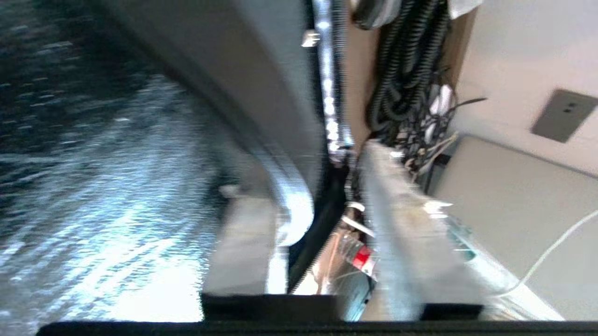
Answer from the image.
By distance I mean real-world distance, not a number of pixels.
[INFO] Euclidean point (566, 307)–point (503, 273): 9.5 in.
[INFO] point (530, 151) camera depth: 37.8 in.
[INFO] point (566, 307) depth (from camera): 29.5 in.
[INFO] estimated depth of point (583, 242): 32.2 in.
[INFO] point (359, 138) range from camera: 23.8 in.
